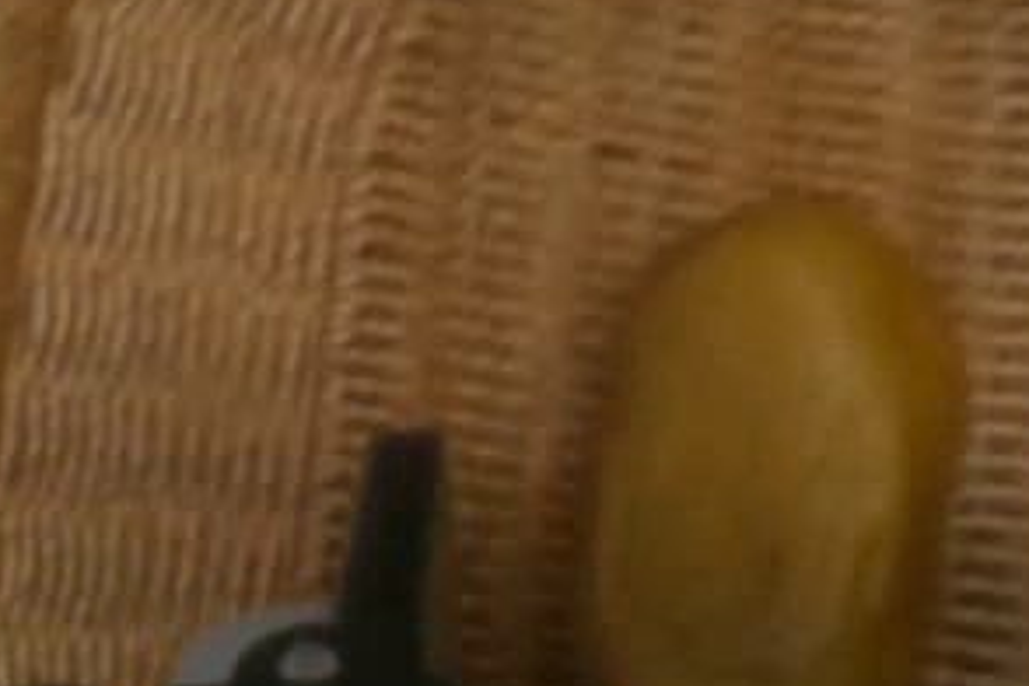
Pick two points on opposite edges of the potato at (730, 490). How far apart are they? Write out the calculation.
Physical span ~ 5.6 cm
Opposite edges: (596, 460), (937, 536)
Span in the image = sqrt((937 - 596)**2 + (536 - 460)**2) = 349 px
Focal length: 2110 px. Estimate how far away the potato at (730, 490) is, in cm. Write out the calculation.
Distance from the camera = focal length * physical span / span in the image = 2110 * 5.6 / 349 = 33.9 cm
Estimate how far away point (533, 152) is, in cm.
37.8
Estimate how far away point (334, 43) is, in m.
0.384
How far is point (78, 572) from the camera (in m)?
0.363
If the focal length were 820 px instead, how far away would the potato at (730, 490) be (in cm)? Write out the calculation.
Distance from the camera = focal length * physical span / span in the image = 820 * 5.6 / 349 = 13.2 cm
